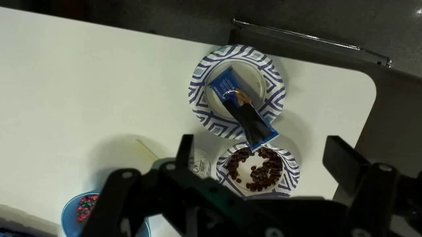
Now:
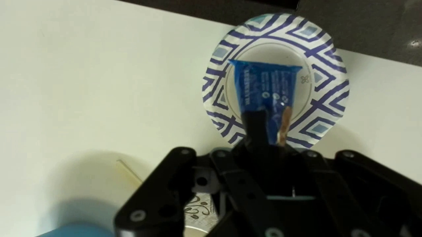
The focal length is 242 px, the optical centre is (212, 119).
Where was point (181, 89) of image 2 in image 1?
[176, 92]
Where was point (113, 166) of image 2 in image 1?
[132, 145]
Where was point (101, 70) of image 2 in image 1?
[120, 80]
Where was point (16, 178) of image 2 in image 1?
[66, 155]
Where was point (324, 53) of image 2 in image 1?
[268, 69]
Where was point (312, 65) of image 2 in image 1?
[263, 75]
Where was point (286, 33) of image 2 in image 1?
[242, 56]
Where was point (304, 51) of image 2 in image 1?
[256, 66]
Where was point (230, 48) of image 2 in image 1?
[205, 68]
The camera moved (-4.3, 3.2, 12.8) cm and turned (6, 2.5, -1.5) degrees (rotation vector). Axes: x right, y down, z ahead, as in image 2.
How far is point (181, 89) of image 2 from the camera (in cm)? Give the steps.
In image 1: (176, 92)
Lens distortion: small
Corrected for the turn = (176, 92) rotated by (-6, -2.5, 1.5) degrees = (166, 116)
Shift in y = 116 - 89 = 27 px
Pixels from centre = 116 - 119 = -3 px
Depth = (focal length · move down - pixels from centre · move ahead) / shift = (242 · 3.2 - (-3) · 12.8) / 27 = (774.4 - (-38.4)) / 27 = 812.8 / 27 = 30.1 cm
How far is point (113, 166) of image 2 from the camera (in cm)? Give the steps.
In image 1: (132, 145)
Lens distortion: small
Corrected for the turn = (132, 145) rotated by (-6, -2.5, 1.5) degrees = (118, 169)
Shift in x = 118 - 113 = 5 px, too small to triangulate
Estimated depth ≈ 33.5 cm
